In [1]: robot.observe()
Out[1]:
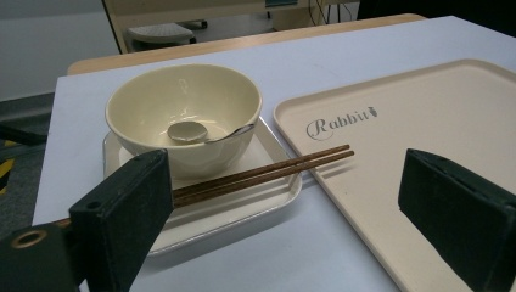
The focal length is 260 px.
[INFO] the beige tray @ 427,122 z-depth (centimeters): 30.4
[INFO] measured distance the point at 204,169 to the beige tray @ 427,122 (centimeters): 26.5
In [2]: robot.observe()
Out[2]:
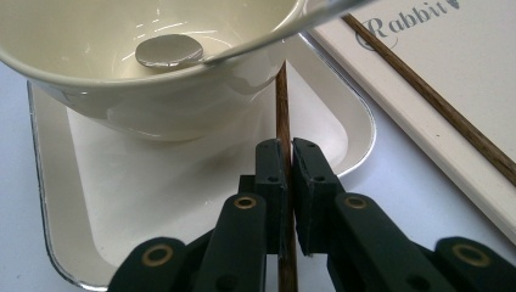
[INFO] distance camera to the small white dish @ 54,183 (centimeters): 11.5
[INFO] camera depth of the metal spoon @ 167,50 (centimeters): 14.8
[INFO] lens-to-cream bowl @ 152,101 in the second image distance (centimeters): 7.9
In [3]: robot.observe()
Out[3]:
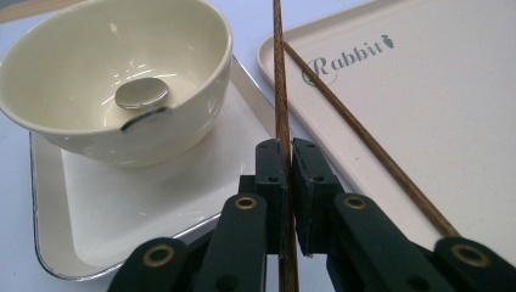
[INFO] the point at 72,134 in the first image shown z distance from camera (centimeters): 27.1
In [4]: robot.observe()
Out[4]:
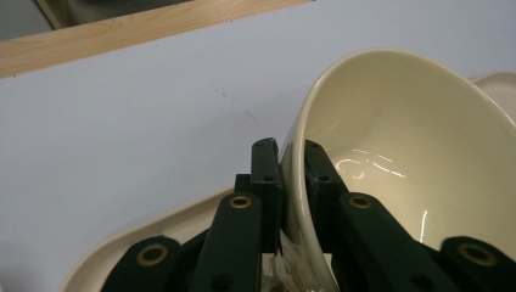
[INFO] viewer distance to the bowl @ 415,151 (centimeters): 13.3
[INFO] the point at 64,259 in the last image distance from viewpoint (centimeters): 14.1
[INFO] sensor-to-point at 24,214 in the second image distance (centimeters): 12.1
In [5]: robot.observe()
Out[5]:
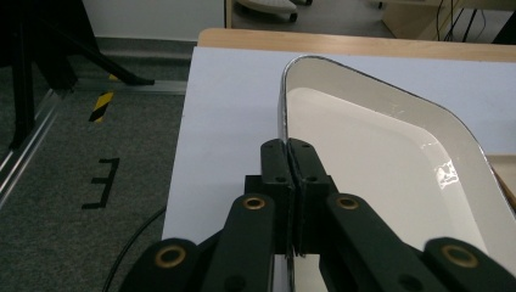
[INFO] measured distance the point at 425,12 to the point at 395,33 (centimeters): 27.5
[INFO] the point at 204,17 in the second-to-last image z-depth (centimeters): 31.4
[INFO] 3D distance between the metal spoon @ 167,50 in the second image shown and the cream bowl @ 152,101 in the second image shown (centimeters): 8.2
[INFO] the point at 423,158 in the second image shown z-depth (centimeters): 13.6
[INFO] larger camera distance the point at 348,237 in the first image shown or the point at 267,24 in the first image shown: point at 267,24 in the first image shown
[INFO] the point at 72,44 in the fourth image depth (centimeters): 27.5
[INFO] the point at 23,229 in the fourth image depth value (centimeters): 14.9
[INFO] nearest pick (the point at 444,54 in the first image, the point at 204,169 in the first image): point at 204,169 in the first image
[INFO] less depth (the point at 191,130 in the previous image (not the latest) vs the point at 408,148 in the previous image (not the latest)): point at 408,148 in the previous image (not the latest)
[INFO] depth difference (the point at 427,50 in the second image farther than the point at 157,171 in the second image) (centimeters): 4.4
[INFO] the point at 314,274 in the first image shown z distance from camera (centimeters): 17.9
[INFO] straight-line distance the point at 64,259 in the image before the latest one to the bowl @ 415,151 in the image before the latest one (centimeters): 19.4
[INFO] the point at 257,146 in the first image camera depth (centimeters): 26.5
